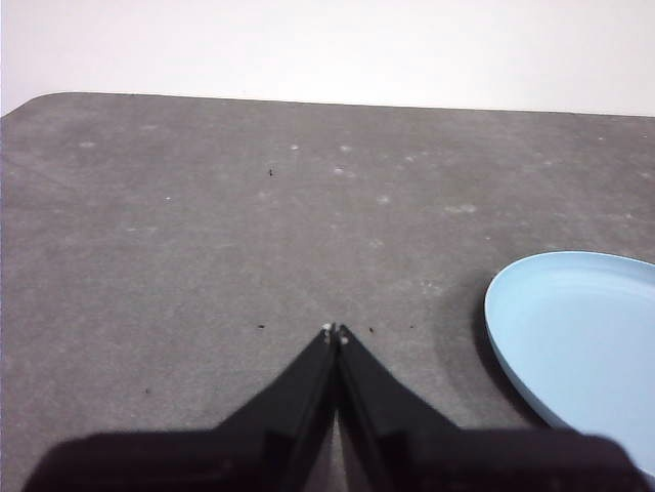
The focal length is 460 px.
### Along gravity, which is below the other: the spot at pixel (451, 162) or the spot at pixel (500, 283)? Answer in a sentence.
It's the spot at pixel (451, 162).

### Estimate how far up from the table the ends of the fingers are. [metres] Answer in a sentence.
I'd estimate 0.116 m.

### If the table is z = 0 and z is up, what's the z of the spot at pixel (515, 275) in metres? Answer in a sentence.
Its height is 0.022 m.

